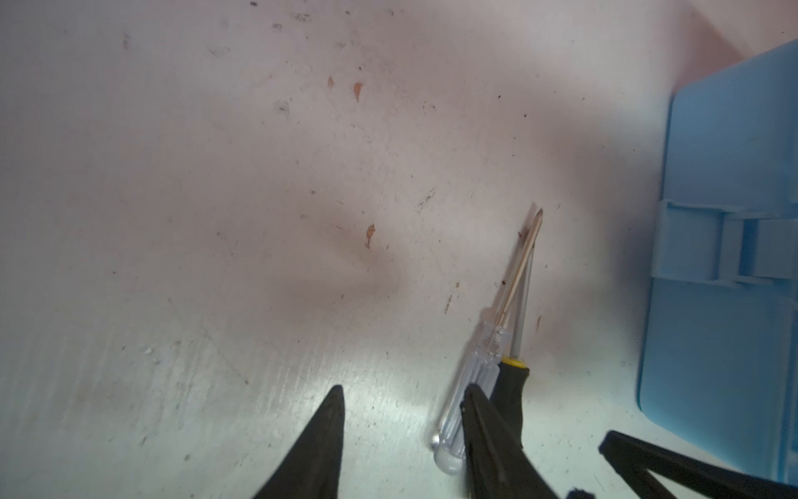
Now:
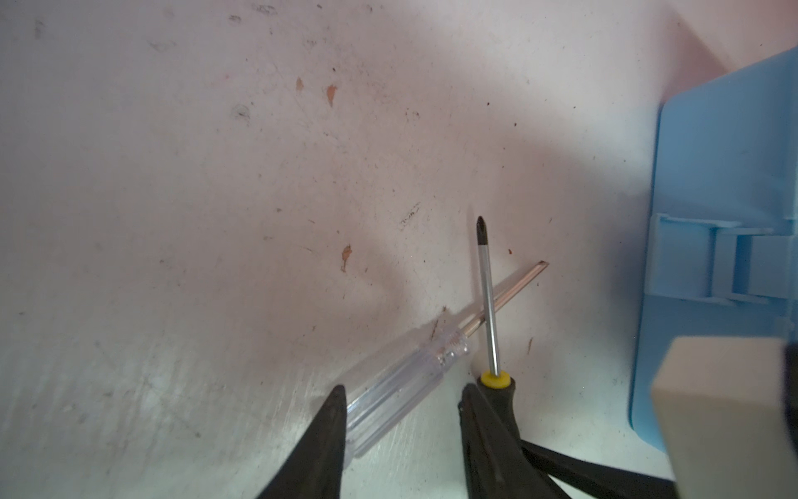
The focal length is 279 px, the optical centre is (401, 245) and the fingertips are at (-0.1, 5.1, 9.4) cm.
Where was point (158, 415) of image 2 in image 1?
[215, 363]
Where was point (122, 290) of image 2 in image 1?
[187, 257]
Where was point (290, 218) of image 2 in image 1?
[322, 199]
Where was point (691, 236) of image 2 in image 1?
[699, 221]
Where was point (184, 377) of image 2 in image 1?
[236, 332]
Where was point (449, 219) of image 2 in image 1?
[462, 203]
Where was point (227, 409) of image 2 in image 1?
[270, 362]
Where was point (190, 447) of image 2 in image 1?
[240, 391]
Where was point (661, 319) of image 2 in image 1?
[669, 301]
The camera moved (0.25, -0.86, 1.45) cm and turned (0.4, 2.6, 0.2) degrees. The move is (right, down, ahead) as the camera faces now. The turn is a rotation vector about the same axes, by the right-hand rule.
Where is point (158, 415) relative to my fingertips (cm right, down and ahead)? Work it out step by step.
Match in image 1: (215, 363)
Lens distortion: small
With the camera's turn undone = (215, 363) rotated by (-0.4, -2.6, -0.2) degrees = (196, 370)
Parallax in y = 370 - 415 = -45 px
Pixels from centre = 370 - 245 = 125 px
Depth = (focal length · move down - pixels from centre · move ahead) / parallax = (279 · (-0.86) - 125 · 1.45) / (-45) = (-239.94 - 181.25) / (-45) = -421.19 / (-45) = 9.4 cm
Right of the camera ≈ -8.2 cm
Down from the camera ≈ 5.4 cm
From the fingertips = (right, down, depth) - fingertips = (-8.2, 5.4, 9.4) - (-0.1, 5.1, 9.4) = (-8.1, 0.3, 0.0) cm
Between the fingers? no
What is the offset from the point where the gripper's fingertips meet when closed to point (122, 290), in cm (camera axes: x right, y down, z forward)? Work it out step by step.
Match in image 1: (187, 257)
Lens distortion: small
With the camera's turn undone = (187, 257) rotated by (-0.4, -2.6, -0.2) degrees = (166, 260)
Parallax in x = 166 - 122 = 44 px
Pixels from centre = 166 - 401 = -235 px
Depth = (focal length · move right - pixels from centre · move ahead) / parallax = (279 · 0.25 - (-235) · 1.45) / 44 = (69.75 - (-340.75)) / 44 = 410.5 / 44 = 9.3 cm
Right of the camera = (x - centre x) · depth / focal length = (122 - 401) · 9.3 / 279 = -9.3 cm
Down from the camera = (y - centre y) · depth / focal length = (290 - 245) · 9.3 / 279 = 1.5 cm
From the fingertips = (right, down, depth) - fingertips = (-9.3, 1.5, 9.3) - (-0.1, 5.1, 9.4) = (-9.2, -3.6, -0.1) cm
Between the fingers? no
